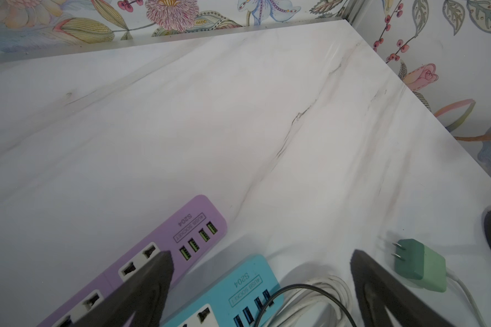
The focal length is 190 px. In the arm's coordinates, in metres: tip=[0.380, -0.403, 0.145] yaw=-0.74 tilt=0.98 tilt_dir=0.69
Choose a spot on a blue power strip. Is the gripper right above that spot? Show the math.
Blue power strip: at (238, 289)
Spot straight below the gripper: (242, 263)
Offset right in the picture ≈ -0.003 m
Offset up in the picture ≈ -0.019 m
Picture right, in the arm's axes = (cos(yaw), sin(yaw)) = (cos(-0.74), sin(-0.74)) = (0.738, -0.674)
Picture up, in the arm's axes = (-sin(yaw), cos(yaw)) = (0.674, 0.738)
Move = offset right · picture right + offset up · picture up = -0.003 · (0.738, -0.674) + (-0.019) · (0.674, 0.738) = (-0.015, -0.012) m
Goal = tip + move = (0.380, -0.403) + (-0.015, -0.012) = (0.365, -0.415) m
Length of the move = √((-0.015)² + (-0.012)²) = 0.019 m
Lined up (within 0.02 m)? 0.019 < 0.02, so yes
